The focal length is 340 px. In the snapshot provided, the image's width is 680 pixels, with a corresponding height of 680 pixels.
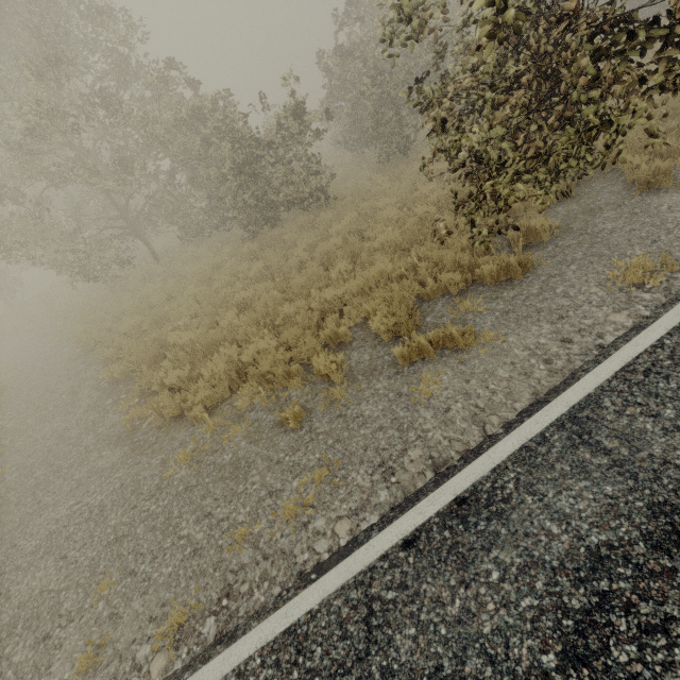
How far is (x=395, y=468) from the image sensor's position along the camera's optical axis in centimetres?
367

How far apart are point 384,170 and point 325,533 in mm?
14089

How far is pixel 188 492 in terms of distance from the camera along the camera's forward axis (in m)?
4.56

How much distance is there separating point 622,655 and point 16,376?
17.4 m

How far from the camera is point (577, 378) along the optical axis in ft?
11.5

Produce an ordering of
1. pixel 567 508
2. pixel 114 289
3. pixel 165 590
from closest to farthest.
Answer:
pixel 567 508 → pixel 165 590 → pixel 114 289

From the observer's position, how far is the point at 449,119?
4223mm

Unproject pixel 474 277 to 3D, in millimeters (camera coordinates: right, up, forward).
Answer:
(2288, 1058, 5789)

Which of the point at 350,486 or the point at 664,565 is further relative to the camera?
the point at 350,486

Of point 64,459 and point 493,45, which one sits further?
point 64,459

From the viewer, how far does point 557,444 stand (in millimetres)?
3043

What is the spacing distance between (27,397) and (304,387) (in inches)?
413

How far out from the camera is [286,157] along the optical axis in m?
11.1

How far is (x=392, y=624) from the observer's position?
2496 millimetres

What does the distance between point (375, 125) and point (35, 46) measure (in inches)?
481

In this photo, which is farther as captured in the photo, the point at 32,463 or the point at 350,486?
the point at 32,463

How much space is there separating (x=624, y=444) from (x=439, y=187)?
837 centimetres

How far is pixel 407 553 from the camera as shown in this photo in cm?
284

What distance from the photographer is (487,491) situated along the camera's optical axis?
297cm

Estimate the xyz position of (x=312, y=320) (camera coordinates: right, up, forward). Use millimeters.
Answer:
(-508, 368, 6371)

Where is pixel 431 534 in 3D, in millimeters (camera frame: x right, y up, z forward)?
(777, -1648, 2873)

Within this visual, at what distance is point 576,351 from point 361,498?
116 inches

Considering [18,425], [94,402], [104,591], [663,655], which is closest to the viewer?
[663,655]
